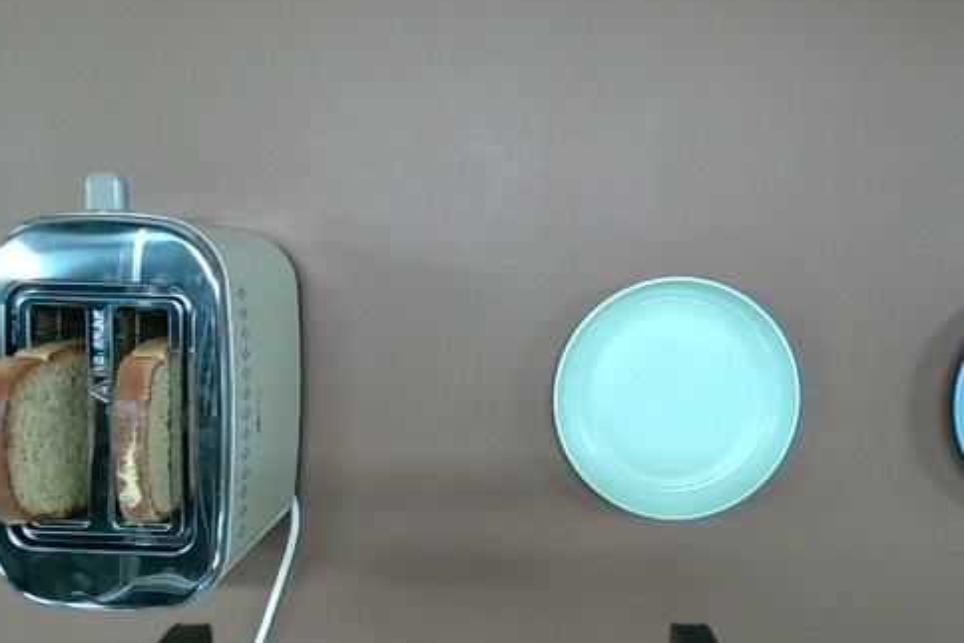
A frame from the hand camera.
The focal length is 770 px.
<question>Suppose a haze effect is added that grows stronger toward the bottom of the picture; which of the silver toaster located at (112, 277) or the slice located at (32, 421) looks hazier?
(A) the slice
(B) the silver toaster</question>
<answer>(A)</answer>
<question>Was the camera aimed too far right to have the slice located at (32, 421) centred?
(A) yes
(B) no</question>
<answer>(A)</answer>
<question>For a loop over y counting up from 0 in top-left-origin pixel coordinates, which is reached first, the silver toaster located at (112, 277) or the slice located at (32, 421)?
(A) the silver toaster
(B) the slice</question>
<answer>(A)</answer>
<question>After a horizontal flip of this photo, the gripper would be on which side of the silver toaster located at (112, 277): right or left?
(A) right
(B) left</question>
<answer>(B)</answer>
